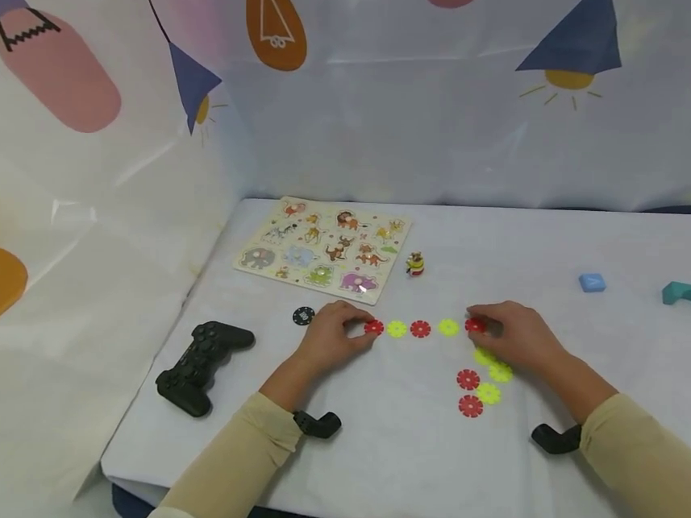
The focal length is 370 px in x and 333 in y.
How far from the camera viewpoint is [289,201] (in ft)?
2.682

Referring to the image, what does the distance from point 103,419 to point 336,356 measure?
330mm

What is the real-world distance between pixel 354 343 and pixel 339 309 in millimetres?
62

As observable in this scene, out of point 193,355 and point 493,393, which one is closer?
point 493,393

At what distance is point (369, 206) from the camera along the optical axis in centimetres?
78.5

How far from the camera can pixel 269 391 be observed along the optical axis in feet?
1.607

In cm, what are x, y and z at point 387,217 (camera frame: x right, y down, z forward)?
(8.5, -9.2, 74.8)

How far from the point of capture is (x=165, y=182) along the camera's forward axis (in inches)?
21.14

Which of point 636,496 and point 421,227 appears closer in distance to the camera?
point 636,496

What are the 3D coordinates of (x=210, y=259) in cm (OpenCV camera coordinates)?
(-26.7, 0.3, 74.5)

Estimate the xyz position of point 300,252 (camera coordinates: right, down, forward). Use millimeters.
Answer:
(-86, -13, 718)

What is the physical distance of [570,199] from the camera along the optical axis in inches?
26.69

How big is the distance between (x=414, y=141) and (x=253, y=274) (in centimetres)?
40.0

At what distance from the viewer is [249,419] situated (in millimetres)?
443

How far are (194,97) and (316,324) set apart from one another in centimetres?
42.6

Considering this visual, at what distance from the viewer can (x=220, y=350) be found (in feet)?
1.892

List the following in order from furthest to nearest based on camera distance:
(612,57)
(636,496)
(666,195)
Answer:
1. (666,195)
2. (612,57)
3. (636,496)

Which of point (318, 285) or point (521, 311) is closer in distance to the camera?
point (521, 311)

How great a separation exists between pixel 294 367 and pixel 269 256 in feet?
0.948

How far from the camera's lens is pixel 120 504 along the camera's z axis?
54.2cm

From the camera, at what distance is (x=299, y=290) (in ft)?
2.169

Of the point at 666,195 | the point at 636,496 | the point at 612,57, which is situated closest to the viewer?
the point at 636,496

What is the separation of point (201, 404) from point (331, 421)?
0.657 feet
